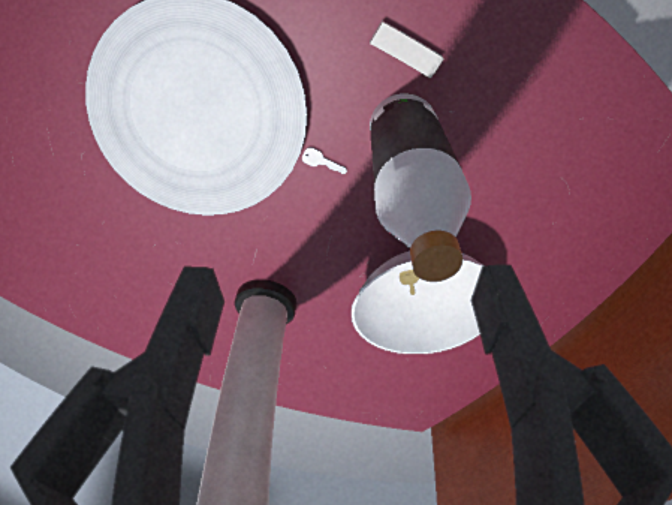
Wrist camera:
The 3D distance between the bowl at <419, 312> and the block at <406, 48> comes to 36.1 cm.
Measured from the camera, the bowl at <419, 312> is 52.9 cm away.
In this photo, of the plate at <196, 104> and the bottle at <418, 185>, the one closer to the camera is the bottle.
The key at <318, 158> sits 38.0 cm from the camera.
